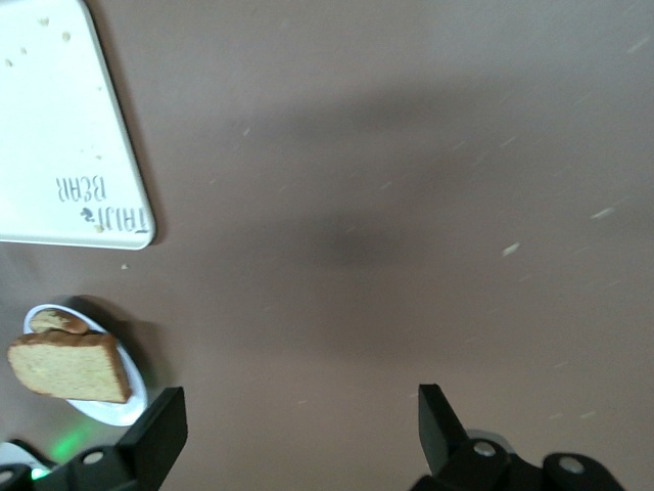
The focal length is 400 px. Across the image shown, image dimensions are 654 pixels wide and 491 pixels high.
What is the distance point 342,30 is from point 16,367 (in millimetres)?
619

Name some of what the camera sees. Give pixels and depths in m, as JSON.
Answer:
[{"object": "plate", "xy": [114, 408], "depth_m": 0.597}]

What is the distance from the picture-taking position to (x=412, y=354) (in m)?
0.392

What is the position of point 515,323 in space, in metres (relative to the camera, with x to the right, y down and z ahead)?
(0.161, 0.066, 0.339)

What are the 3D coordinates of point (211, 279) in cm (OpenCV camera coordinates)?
(-13.4, 3.7, 44.9)

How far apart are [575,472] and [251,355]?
422 mm

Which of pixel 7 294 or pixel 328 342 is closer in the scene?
pixel 328 342

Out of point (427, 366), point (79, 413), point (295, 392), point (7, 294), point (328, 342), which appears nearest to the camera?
point (427, 366)

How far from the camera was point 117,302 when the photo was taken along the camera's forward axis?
52.9 cm

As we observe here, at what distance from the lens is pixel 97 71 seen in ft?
1.252

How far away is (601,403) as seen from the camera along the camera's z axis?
0.342m

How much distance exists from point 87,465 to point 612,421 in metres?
0.409

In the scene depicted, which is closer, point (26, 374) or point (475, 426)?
point (475, 426)

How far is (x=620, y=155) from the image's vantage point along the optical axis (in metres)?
0.263

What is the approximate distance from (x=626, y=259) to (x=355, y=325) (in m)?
0.235

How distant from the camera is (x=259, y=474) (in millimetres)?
581

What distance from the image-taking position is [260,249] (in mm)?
406

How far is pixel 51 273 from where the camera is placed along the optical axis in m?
0.554
